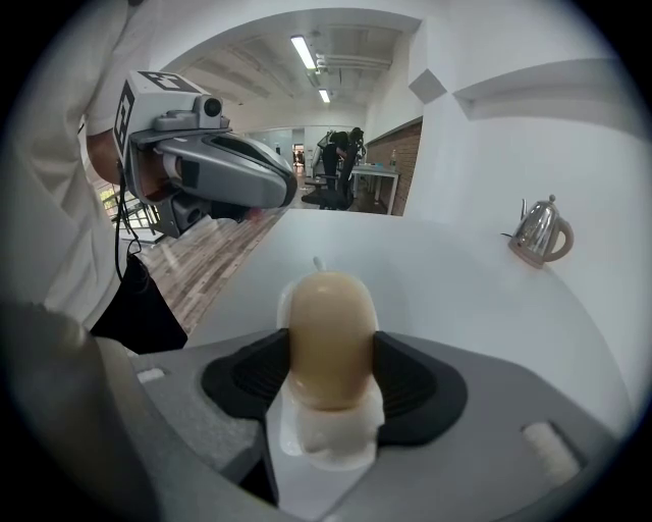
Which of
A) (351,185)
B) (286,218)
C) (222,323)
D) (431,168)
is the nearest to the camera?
(222,323)

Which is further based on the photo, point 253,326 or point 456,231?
point 456,231

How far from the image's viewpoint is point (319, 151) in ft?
7.536

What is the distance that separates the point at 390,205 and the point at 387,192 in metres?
0.342

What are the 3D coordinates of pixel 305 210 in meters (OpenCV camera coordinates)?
(-0.073, -0.135, 0.432)

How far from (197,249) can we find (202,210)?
1872 mm

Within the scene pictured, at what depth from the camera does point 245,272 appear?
21.2cm

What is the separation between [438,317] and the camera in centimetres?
17.0

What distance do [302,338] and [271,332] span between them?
0.020m

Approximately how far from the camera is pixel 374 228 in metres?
0.361

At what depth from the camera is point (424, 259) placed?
273 mm

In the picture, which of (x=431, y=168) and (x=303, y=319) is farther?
(x=431, y=168)

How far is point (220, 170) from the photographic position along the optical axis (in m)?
0.086

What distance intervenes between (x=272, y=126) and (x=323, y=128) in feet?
5.185

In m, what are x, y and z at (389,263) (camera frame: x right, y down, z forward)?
(0.103, 0.011, 0.255)

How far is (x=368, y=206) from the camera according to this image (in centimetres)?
271.2

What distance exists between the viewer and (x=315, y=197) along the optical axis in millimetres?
1601
